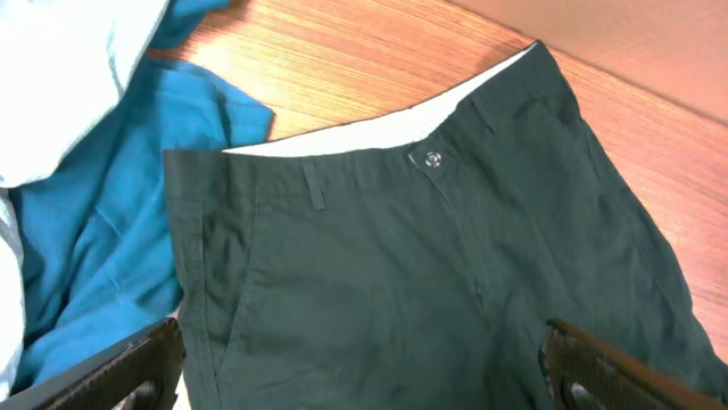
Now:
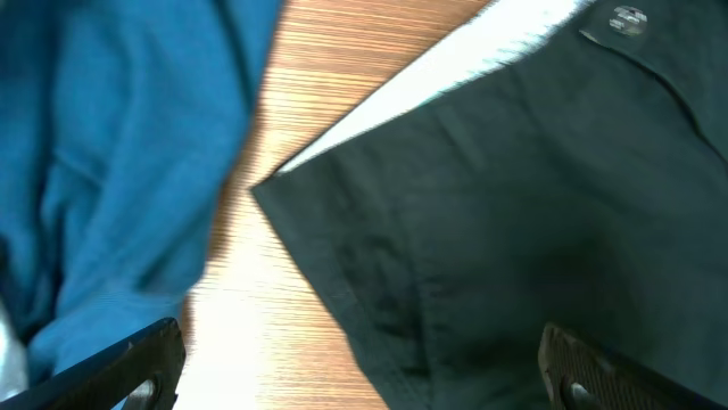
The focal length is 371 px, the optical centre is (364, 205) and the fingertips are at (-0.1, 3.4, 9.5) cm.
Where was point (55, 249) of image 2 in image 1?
[72, 275]
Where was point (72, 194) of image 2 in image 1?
[97, 237]
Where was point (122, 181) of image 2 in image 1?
[137, 233]
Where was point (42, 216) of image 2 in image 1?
[74, 250]
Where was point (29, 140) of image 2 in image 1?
[84, 197]
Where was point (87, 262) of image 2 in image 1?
[97, 285]
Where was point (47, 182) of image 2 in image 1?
[85, 227]
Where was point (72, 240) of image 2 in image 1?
[85, 270]
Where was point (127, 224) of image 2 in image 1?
[137, 261]
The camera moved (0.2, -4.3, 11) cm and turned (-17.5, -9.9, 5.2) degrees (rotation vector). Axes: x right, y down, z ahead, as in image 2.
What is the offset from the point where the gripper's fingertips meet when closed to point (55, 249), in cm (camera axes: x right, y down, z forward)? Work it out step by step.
Match in image 1: (72, 275)
Lens distortion: small
Corrected for the turn = (72, 275) rotated by (17.5, 9.9, -5.2) degrees = (170, 180)
Disparity in x = 170 − 55 = 115 px
Pixels from centre = 170 − 364 = -194 px
Depth = (focal length × move right − pixels from centre × move ahead) ÷ disparity = (371 × 0.2 − (-194) × 11) ÷ 115 = (74.2 − (-2134)) ÷ 115 = 2208.2 ÷ 115 = 19.2 cm
Right of the camera ≈ -16.3 cm
Down from the camera ≈ 2.3 cm
Offset = (right, down, depth) − fingertips = (-16.3, 2.3, 19.2) − (-0.1, 3.4, 9.5) = (-16.2, -1.1, 9.7) cm
Would the fingertips close on that exact spot? no
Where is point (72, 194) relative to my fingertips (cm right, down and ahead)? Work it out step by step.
Match in image 1: (97, 237)
Lens distortion: small
Corrected for the turn = (97, 237) rotated by (17.5, 9.9, -5.2) degrees = (181, 144)
Disparity in x = 181 − 72 = 109 px
Pixels from centre = 181 − 364 = -183 px
Depth = (focal length × move right − pixels from centre × move ahead) ÷ disparity = (371 × 0.2 − (-183) × 11) ÷ 109 = (74.2 − (-2013)) ÷ 109 = 2087.2 ÷ 109 = 19.1 cm
Right of the camera ≈ -15.3 cm
Down from the camera ≈ -0.6 cm
Offset = (right, down, depth) − fingertips = (-15.3, -0.6, 19.1) − (-0.1, 3.4, 9.5) = (-15.2, -4.0, 9.6) cm
Would the fingertips close on that exact spot? no
